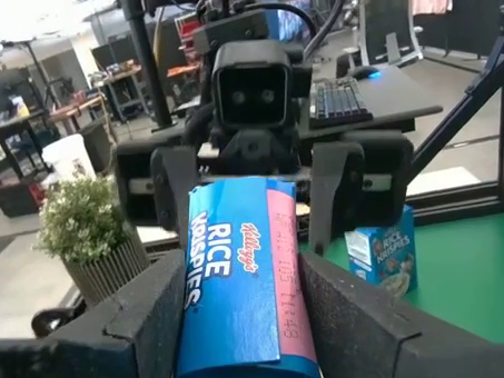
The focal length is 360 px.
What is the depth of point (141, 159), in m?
0.24
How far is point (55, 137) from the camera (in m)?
4.32
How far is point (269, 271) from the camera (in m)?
0.10
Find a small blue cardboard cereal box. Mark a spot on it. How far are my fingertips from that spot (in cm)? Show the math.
Where the fingertips would meet: at (242, 266), depth ≈ 11.0 cm
Small blue cardboard cereal box: at (379, 246), depth ≈ 41.6 cm
Forward = object depth - fingertip depth = 41.6 - 11.0 = 30.6 cm
Right of the fingertips ≈ 18.8 cm
Down from the fingertips ≈ 3.1 cm
Straight-line distance = sqrt(forward^2 + right^2 + down^2) = sqrt(30.6^2 + 18.8^2 + 3.1^2) = 36.0 cm
